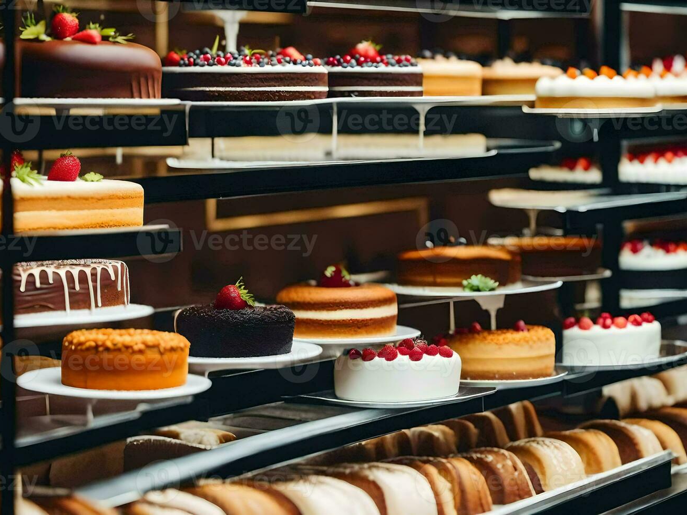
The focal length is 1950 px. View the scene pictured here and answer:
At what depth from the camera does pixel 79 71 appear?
14.7 ft

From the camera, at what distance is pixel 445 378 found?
19.4ft

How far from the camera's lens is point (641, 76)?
7515 mm

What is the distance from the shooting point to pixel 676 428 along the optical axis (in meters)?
7.78

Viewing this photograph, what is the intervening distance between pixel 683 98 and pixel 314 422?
294 cm

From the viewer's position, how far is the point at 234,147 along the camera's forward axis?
574 cm

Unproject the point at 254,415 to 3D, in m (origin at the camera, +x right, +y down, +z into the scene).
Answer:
(-0.27, 0.49, 5.97)

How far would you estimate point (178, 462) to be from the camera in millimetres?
5036

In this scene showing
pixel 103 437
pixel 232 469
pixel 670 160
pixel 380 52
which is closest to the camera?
pixel 103 437

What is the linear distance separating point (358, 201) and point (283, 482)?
1607mm

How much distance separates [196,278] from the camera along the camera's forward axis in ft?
19.9

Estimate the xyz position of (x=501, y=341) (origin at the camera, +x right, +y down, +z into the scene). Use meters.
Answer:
(0.53, 0.28, 6.52)

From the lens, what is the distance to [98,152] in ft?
18.3

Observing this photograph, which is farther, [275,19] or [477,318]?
[477,318]

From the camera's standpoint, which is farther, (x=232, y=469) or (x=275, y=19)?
(x=275, y=19)

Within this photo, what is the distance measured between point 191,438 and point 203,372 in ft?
1.05

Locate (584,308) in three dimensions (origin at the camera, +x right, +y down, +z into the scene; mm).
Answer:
(1057, 223, 8557)

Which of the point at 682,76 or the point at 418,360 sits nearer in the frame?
the point at 418,360

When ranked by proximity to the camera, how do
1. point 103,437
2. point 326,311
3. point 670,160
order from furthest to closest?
point 670,160, point 326,311, point 103,437

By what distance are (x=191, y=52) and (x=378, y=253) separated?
1.53 metres

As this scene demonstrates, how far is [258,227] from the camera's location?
20.9 ft

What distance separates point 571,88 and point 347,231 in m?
0.95

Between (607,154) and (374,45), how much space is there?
90.4 inches
